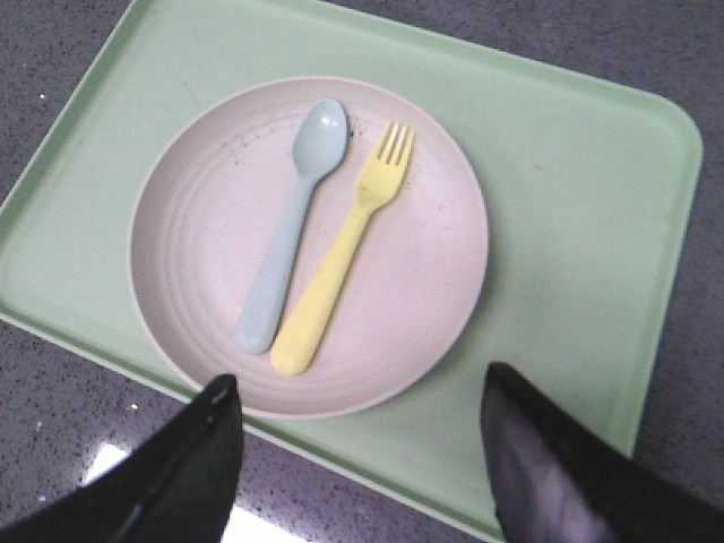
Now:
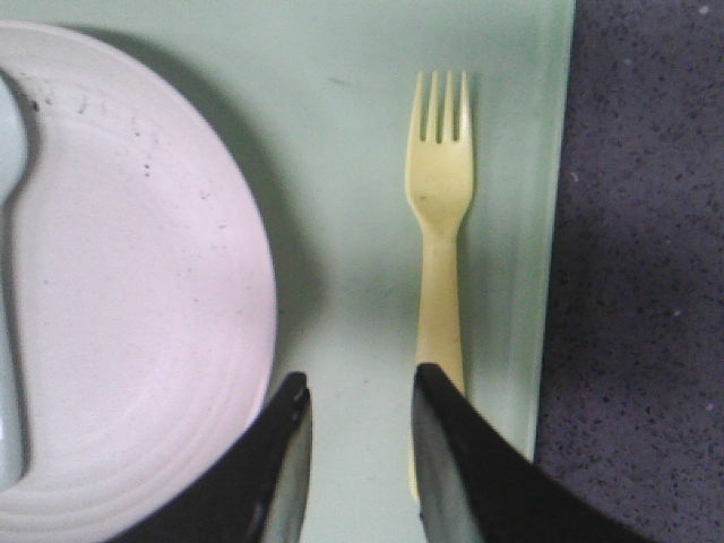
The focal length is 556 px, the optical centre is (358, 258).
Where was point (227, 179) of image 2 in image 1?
[468, 199]
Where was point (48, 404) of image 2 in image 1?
[303, 310]
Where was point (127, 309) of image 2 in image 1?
[370, 266]
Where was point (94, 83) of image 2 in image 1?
[396, 131]
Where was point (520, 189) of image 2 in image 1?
[648, 261]
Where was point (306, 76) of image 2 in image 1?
[518, 160]
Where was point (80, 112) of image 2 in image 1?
[378, 146]
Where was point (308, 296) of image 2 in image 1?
[488, 292]
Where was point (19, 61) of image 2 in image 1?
[356, 109]
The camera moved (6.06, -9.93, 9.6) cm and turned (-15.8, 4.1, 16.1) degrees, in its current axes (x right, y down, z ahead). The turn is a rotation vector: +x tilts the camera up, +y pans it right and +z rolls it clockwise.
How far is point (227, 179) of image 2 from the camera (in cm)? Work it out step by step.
In image 1: (468, 199)
Lens distortion: small
Without the rotation = (468, 199) rotated by (15.8, -4.1, -16.1) degrees = (390, 13)
Parallax in y = 13 − 179 = -166 px
Pixels from centre = 13 − 258 = -245 px
Depth = (focal length × move down − pixels from centre × move ahead) / parallax = (556 × (-9.93) − (-245) × 9.6) / (-166) = (-5521.08 − (-2352)) / (-166) = -3169.08 / (-166) = 19.1 cm
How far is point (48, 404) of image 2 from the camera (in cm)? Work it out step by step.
In image 1: (303, 310)
Lens distortion: small
Without the rotation = (303, 310) rotated by (15.8, -4.1, -16.1) degrees = (257, 176)
Parallax in y = 176 − 404 = -228 px
Pixels from centre = 176 − 258 = -82 px
Depth = (focal length × move down − pixels from centre × move ahead) / parallax = (556 × (-9.93) − (-82) × 9.6) / (-228) = (-5521.08 − (-787.2)) / (-228) = -4733.88 / (-228) = 20.8 cm
